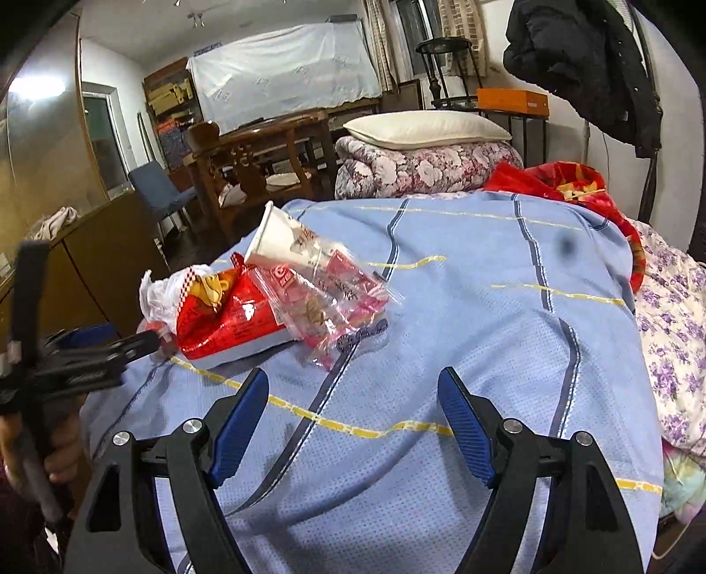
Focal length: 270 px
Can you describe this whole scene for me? This is a cluttered room with a bed in front, covered by a blue cloth with dark and yellow stripes, and some litter such as bright red packaging and clear plastic lies on it. Behind it are wooden furniture, folded bedding, a blue chair and a large white cloth draped over something. The black jaws of a gripper with blue pads reach in from the bottom, and a hand holds another black device at the left.
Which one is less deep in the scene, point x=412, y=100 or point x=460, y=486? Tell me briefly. Going with point x=460, y=486.
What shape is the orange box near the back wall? It is a rectangular box.
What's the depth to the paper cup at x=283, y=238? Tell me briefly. Maybe 0.181 metres.
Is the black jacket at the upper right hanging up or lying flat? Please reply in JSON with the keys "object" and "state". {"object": "black jacket", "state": "hanging up"}
